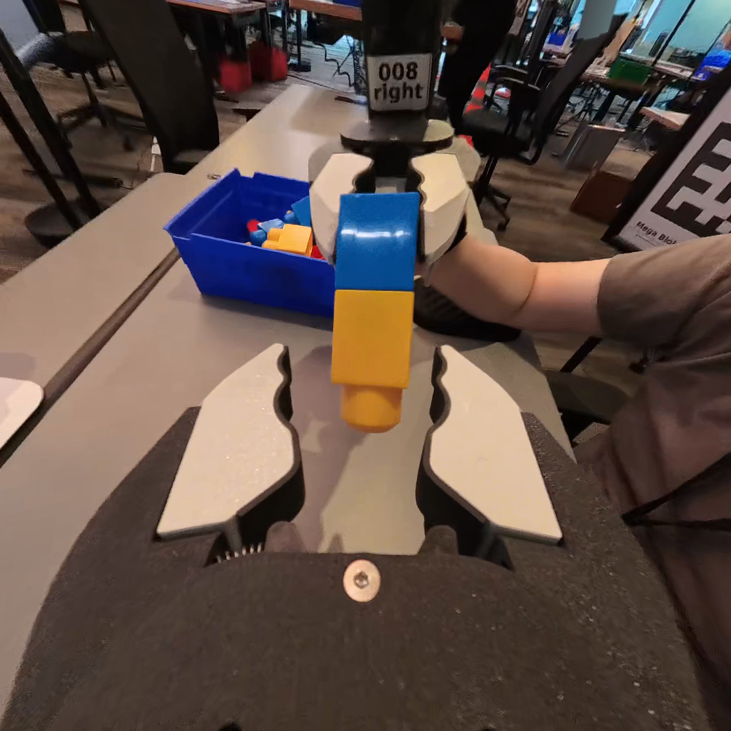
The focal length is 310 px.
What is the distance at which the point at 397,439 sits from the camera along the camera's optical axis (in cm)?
34.6

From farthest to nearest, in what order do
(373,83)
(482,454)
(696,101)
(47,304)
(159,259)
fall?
(696,101) → (159,259) → (47,304) → (373,83) → (482,454)

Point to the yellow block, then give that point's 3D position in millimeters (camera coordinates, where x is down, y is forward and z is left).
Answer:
[369,340], at (-10, 122, -2)

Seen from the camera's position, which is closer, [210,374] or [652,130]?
[210,374]

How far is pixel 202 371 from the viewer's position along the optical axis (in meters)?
0.37

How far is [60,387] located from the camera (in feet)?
1.09

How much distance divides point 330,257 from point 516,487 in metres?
0.11

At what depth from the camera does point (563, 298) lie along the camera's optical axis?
1.304ft

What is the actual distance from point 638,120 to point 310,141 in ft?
19.38

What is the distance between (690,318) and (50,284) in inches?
30.73

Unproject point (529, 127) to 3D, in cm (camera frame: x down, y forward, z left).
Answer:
(-149.7, 192.7, -103.2)

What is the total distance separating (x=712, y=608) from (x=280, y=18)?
7317 millimetres

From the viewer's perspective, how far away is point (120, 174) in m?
2.06

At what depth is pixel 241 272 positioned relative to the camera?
1.323 ft

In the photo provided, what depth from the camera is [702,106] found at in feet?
1.74

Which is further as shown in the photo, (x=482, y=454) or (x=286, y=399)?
(x=286, y=399)

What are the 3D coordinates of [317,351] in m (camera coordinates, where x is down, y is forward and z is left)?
(-0.018, 0.412, 0.065)

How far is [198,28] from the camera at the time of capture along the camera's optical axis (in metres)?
2.99
